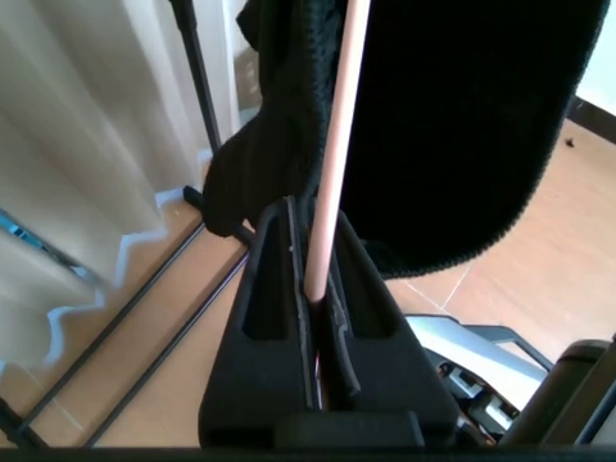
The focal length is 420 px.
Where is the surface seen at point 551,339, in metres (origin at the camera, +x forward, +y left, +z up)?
(1.171, -0.646, -0.291)

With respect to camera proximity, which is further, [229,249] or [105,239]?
[229,249]

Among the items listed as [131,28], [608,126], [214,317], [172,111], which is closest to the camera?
[131,28]

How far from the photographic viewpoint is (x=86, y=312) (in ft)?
3.700

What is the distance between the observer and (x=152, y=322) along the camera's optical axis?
44.55 inches

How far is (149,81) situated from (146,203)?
365 mm

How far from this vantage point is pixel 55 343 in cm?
107.5

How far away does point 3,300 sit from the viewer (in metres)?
0.847

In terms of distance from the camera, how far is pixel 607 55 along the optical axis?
1.310 metres

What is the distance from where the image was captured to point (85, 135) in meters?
0.771

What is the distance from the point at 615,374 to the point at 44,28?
76.9 cm

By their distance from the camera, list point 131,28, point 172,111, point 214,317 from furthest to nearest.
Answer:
point 214,317 > point 172,111 > point 131,28

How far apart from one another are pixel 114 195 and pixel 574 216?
131.7 centimetres

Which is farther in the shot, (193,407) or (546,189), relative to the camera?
(546,189)

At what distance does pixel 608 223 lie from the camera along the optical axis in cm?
132.8

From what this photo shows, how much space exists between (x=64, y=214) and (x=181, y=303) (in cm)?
42.8

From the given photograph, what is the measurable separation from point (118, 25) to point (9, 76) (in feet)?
0.667

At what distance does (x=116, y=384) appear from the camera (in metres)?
1.058

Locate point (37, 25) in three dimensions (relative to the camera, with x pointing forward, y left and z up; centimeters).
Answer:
(57.0, 39.3, 30.0)

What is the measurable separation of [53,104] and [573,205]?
1420 millimetres

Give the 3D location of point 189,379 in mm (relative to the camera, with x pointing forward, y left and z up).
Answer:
(1079, 316, -393)

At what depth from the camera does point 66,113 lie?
70.2 centimetres
